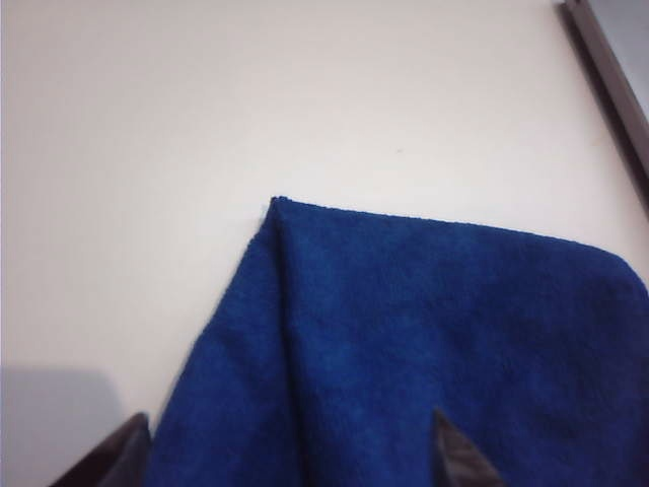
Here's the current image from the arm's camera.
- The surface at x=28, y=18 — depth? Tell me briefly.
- Measured from the camera, the surface at x=28, y=18 is 24.1 cm away.
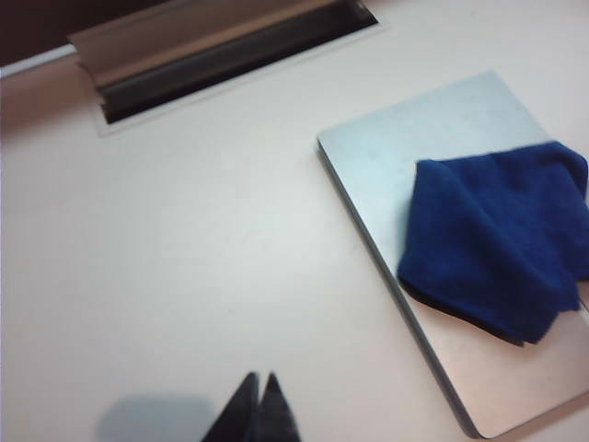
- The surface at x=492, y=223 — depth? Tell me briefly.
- Measured from the camera, the surface at x=492, y=223 is 34.5 cm away.
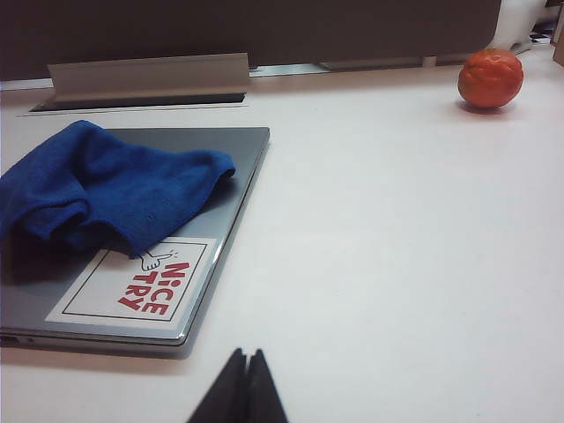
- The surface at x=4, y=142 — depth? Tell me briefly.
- Measured from the camera, the surface at x=4, y=142 is 58.4 cm away.
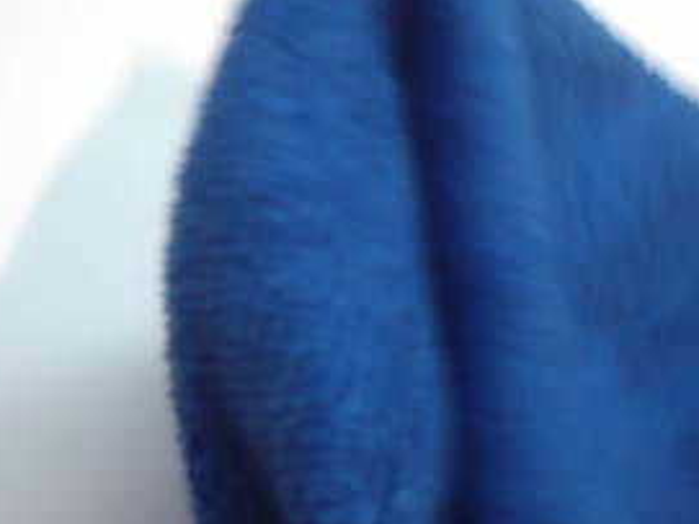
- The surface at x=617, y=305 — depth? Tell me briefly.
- Measured from the camera, the surface at x=617, y=305 is 16.4 cm away.
